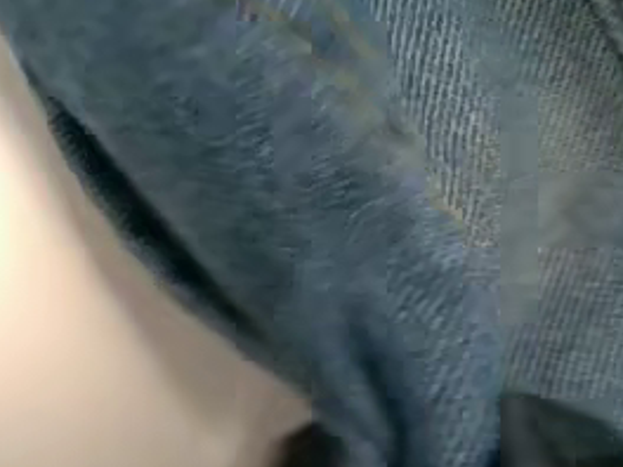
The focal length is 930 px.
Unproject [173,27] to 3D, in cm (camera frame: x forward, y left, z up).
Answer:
(7.7, 1.1, 1.6)

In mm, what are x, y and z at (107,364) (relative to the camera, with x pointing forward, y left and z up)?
(86, 19, -12)

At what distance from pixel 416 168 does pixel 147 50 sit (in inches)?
0.98

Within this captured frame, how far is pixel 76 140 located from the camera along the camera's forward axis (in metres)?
0.085

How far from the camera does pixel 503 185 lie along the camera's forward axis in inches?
3.63

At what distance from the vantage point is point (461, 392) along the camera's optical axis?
0.254 ft

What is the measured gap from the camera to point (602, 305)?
0.097 meters

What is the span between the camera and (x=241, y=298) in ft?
0.271

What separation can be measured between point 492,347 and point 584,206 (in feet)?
0.078

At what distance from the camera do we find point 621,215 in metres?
0.098

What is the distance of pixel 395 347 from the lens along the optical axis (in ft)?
0.256

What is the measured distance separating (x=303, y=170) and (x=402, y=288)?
0.042ft

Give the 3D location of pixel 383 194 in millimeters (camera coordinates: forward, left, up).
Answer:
(80, -6, 3)

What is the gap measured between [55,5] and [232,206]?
0.072ft

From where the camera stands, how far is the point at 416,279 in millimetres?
79

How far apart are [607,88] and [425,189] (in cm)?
2.8

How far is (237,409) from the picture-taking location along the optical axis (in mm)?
85

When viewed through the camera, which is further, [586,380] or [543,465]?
[586,380]

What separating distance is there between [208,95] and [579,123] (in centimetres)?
4.2
